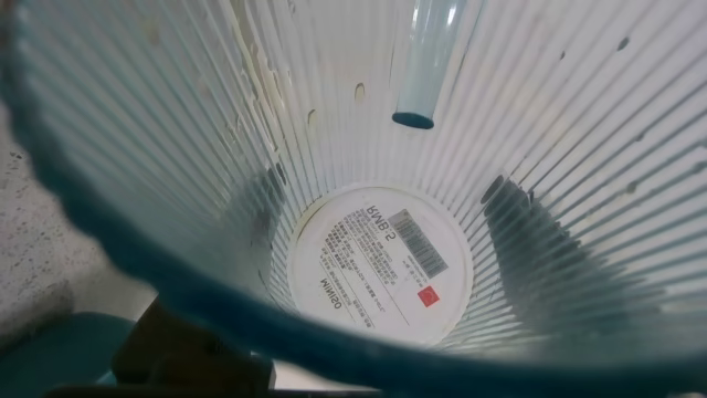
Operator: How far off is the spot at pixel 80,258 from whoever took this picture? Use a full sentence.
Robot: Relative to the camera, the spot at pixel 80,258 sits at a depth of 28.7 cm.
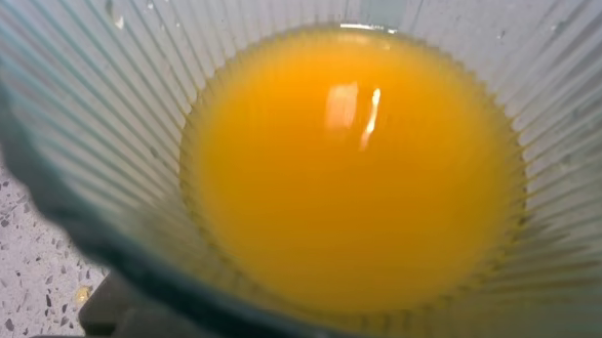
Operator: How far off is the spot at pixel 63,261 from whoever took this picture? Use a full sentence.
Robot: Relative to the camera, the spot at pixel 63,261 sits at a depth of 12.7 cm.
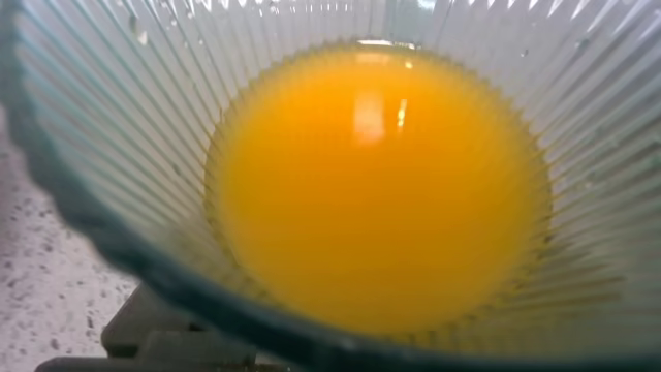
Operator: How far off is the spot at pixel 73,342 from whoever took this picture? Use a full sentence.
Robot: Relative to the camera, the spot at pixel 73,342 sits at a depth of 12.6 cm.
